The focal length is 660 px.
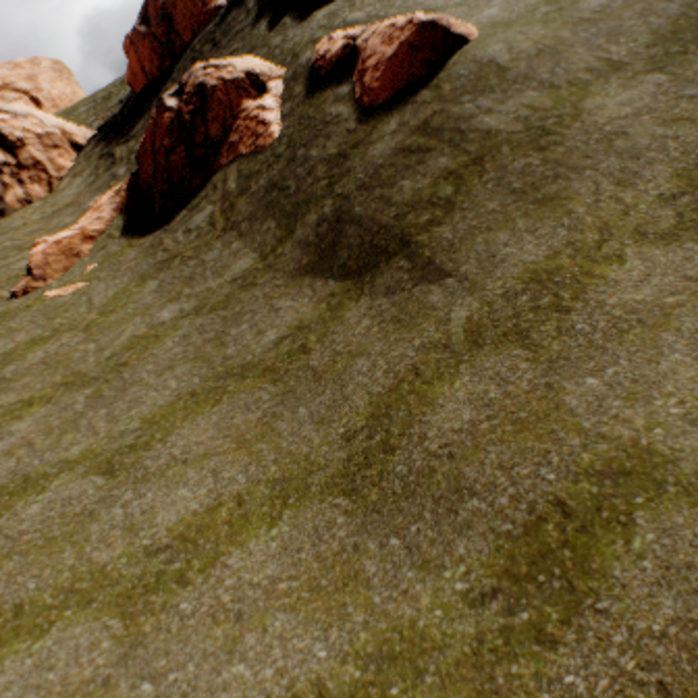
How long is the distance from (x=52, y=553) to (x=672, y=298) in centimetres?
903

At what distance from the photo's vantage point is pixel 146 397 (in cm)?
1211

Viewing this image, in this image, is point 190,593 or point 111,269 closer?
point 190,593

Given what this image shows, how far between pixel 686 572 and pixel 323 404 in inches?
217

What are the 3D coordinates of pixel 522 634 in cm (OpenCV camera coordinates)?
(162, 265, 618)

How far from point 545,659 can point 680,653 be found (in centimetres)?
111

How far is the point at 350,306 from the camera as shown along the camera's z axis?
1154 cm

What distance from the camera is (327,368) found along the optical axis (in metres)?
10.6

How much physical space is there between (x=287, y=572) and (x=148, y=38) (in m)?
29.7

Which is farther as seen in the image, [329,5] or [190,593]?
[329,5]

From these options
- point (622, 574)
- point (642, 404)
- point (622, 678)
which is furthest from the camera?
point (642, 404)

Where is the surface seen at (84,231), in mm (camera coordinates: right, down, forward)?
(-8224, -3656, 20731)

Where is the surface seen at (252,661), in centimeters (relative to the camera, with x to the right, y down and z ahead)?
(-100, 324, 693)

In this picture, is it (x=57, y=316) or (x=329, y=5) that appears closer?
(x=57, y=316)

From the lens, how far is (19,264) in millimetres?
22217

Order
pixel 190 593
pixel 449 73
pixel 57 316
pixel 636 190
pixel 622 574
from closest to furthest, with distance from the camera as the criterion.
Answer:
1. pixel 622 574
2. pixel 190 593
3. pixel 636 190
4. pixel 449 73
5. pixel 57 316

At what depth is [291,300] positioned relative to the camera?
12.7 metres

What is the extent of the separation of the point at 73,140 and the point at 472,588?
1244 inches

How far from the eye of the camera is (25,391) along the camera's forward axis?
1406cm

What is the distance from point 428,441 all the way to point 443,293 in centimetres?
293

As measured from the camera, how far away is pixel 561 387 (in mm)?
8079

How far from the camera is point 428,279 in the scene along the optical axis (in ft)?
35.5

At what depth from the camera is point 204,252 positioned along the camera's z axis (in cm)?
1618
